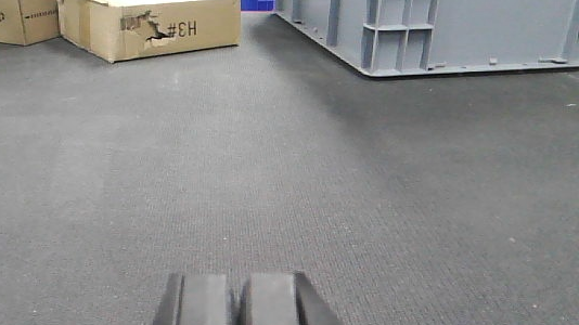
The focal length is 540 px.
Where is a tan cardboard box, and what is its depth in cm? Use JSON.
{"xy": [119, 25], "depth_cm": 81.6}
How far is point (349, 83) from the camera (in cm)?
72.4
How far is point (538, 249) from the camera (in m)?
0.375
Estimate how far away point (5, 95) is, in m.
0.684
